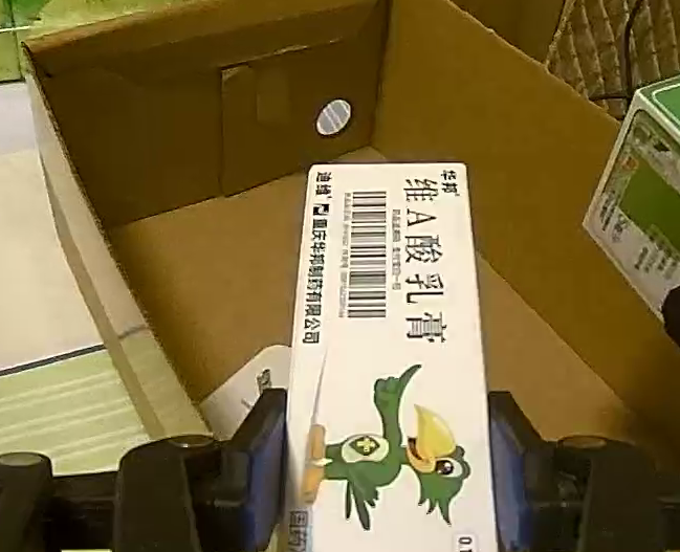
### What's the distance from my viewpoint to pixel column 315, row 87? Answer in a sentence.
The range from the camera to pixel column 315, row 87 is 44.0 centimetres.

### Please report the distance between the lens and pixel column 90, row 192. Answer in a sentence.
Pixel column 90, row 192 sits 40.5 centimetres from the camera.

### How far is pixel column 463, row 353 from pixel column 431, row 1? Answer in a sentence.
The vector from pixel column 463, row 353 to pixel column 431, row 1 has a length of 29.3 centimetres.

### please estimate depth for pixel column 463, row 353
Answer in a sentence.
The z-distance from the camera to pixel column 463, row 353 is 15.0 centimetres.

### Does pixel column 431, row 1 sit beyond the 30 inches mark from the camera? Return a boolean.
False

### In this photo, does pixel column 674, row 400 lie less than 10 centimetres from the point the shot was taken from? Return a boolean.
False

